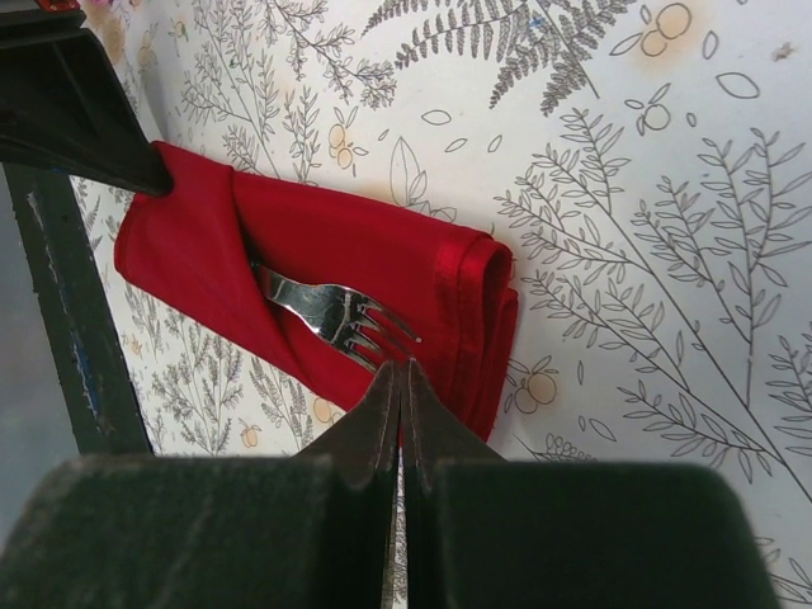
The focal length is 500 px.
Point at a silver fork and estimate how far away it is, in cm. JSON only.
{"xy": [331, 310], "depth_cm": 19.5}
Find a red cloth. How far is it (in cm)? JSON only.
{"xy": [440, 273], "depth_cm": 15.3}
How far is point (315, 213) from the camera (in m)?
0.197
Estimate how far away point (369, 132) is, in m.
0.196
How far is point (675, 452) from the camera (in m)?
0.139
